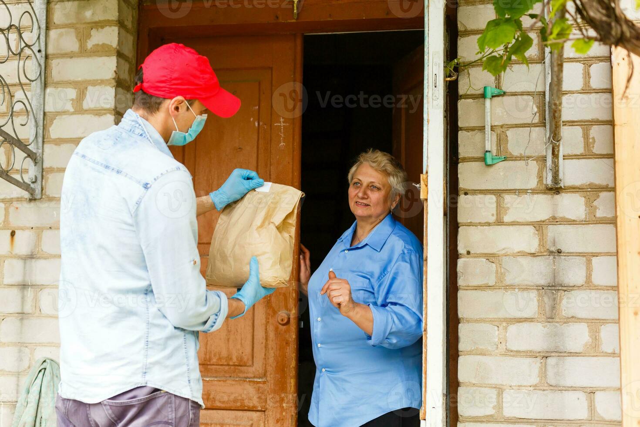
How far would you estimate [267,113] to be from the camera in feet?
12.1

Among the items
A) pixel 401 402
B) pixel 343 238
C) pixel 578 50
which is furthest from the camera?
pixel 343 238

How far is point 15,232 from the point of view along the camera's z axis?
3346mm

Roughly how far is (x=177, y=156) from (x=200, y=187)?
0.79 ft

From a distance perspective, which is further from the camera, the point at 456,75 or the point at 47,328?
the point at 47,328

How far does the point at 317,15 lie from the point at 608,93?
5.23 feet

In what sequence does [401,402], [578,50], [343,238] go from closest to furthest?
1. [578,50]
2. [401,402]
3. [343,238]

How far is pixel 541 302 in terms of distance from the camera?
2.87 m

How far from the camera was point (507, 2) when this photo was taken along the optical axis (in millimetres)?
2010

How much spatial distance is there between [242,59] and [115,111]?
83 centimetres

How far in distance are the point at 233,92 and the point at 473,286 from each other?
1.80 metres

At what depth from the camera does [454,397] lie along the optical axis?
3.12 meters

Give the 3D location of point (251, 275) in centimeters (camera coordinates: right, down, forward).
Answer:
(-26, 23, 237)

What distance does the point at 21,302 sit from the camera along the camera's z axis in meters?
3.30

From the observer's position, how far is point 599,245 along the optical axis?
9.41ft

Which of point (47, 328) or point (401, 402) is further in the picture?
point (47, 328)

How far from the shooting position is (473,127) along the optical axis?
3.01 meters

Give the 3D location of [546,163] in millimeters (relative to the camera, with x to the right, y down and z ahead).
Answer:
(1041, -231, 2914)

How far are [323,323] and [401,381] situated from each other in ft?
1.38

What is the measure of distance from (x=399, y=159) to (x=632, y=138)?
157 cm

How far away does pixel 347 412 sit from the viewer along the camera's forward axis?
8.65ft

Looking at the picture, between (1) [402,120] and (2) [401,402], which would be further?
(1) [402,120]

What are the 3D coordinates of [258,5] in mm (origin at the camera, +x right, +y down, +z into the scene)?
(-353, -1190, 3633)
